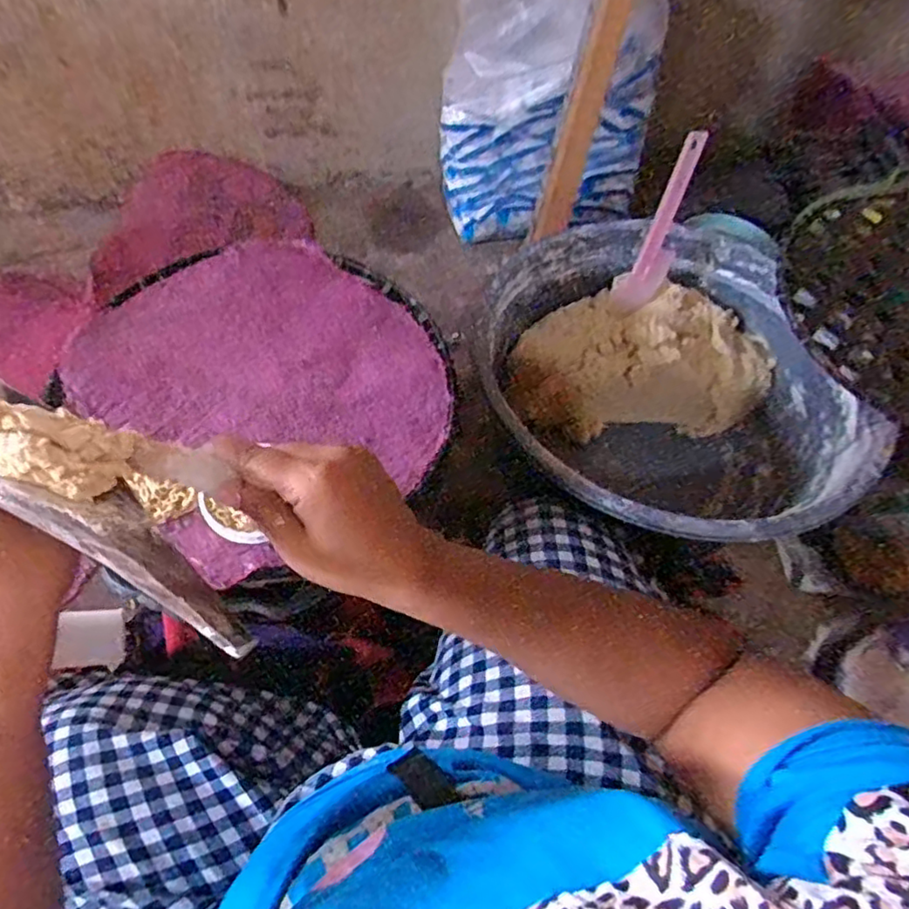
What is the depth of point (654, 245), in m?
0.68
